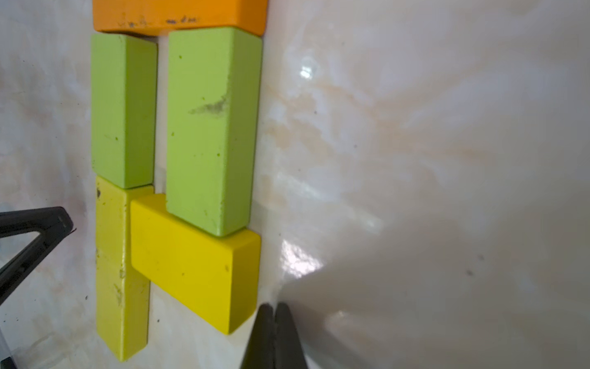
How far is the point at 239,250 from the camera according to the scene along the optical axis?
0.090 metres

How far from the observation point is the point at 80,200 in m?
0.174

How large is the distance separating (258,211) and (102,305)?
11.3 cm

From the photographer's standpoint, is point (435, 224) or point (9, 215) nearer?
point (435, 224)

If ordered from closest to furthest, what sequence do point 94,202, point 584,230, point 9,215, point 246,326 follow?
point 584,230
point 246,326
point 9,215
point 94,202

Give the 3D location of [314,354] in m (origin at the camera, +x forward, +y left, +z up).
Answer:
(0.095, -0.006, -0.052)

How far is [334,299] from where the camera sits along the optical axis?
0.088m

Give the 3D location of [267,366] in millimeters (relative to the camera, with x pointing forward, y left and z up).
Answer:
(71, 7, -42)

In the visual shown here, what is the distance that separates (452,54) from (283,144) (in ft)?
0.163

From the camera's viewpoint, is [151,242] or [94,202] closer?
[151,242]

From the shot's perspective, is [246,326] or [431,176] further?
[246,326]

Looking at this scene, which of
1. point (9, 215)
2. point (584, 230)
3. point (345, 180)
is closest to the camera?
point (584, 230)

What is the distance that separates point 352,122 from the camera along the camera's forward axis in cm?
7.6

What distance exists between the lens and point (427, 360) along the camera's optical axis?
0.253 ft

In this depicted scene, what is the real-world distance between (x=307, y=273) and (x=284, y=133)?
0.043 metres

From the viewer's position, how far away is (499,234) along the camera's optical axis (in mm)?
65

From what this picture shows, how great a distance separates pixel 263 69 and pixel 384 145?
45 millimetres

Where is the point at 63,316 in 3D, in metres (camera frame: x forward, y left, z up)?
(0.222, 0.191, -0.101)

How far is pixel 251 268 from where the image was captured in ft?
0.319

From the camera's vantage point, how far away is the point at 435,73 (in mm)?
65

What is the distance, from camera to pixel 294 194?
0.090m

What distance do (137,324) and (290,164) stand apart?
121 millimetres

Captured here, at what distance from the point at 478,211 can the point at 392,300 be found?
1.24 inches
